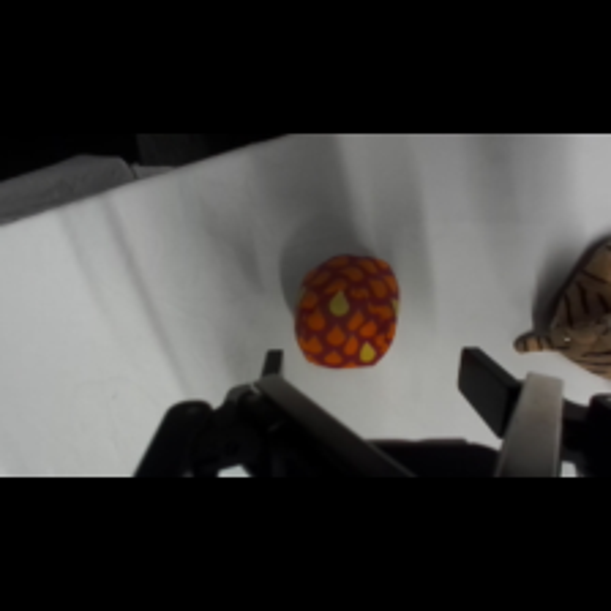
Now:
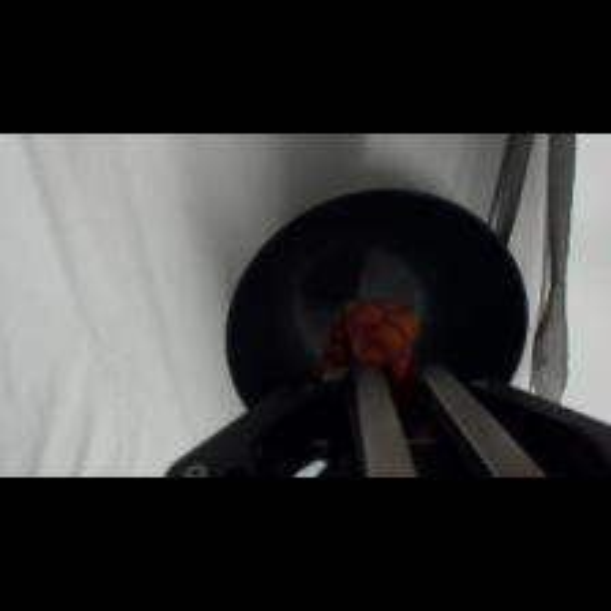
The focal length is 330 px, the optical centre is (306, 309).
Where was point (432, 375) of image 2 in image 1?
on the gripper
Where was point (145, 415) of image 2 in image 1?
out of view
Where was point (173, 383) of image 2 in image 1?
out of view
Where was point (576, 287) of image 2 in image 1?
out of view
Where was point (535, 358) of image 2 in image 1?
out of view
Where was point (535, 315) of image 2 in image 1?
out of view
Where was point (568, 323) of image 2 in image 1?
out of view
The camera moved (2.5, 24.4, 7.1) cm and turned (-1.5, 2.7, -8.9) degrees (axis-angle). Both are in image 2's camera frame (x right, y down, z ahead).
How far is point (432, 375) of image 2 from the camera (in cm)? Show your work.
Same point in image 1: it moves with the camera, so can't triangulate
Estimated depth ≈ 10.7 cm
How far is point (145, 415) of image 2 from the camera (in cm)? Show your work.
Same point in image 1: out of view, so can't triangulate
Estimated depth ≈ 26.7 cm
